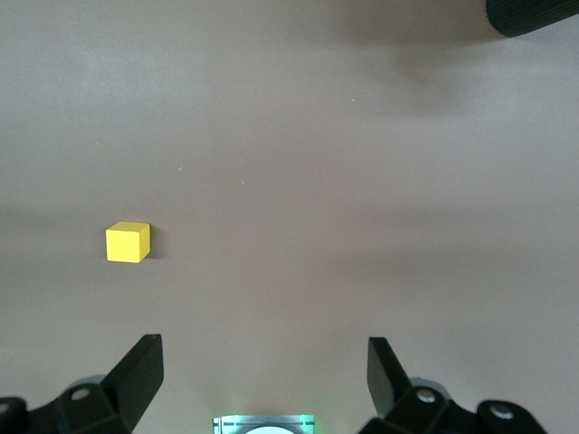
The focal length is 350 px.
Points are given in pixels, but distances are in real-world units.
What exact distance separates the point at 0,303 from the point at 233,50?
0.57m

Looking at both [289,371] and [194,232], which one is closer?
[194,232]

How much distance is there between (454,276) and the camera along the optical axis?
0.61 metres

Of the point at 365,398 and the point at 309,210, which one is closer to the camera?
the point at 309,210

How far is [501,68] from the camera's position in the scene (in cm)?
52.4

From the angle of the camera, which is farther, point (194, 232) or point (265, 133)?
point (194, 232)

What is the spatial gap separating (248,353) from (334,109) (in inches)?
17.57

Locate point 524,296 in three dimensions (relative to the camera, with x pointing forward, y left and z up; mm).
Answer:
(623, -417, -140)

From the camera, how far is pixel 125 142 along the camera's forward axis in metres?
0.53

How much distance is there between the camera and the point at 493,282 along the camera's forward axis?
61.4cm

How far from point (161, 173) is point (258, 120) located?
0.565ft

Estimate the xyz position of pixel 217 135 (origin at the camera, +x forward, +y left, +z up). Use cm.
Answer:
(53.5, 11.3, 12.7)

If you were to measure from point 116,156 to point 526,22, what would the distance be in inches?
23.95

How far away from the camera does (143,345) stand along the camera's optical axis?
0.14 m

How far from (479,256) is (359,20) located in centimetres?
42.9

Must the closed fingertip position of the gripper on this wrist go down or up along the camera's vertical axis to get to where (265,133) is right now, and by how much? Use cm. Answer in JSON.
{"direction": "up", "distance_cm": 19.0}

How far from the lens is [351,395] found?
666 millimetres

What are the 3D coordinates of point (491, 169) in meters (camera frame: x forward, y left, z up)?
(0.563, -0.324, 0.079)

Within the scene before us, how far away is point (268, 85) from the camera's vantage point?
0.52 m

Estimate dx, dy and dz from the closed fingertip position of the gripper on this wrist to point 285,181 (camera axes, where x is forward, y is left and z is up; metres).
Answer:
(0.393, -0.001, 0.119)

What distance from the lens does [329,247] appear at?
588 mm

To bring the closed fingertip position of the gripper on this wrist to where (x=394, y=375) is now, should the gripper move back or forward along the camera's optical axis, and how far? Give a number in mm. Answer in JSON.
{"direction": "back", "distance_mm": 47}

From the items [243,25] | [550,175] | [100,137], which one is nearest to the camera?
[243,25]

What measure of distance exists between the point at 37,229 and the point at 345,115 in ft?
1.72

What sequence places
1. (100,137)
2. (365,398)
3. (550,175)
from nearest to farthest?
(100,137) < (550,175) < (365,398)

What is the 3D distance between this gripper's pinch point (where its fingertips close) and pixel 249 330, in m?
0.48

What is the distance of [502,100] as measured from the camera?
0.54 meters
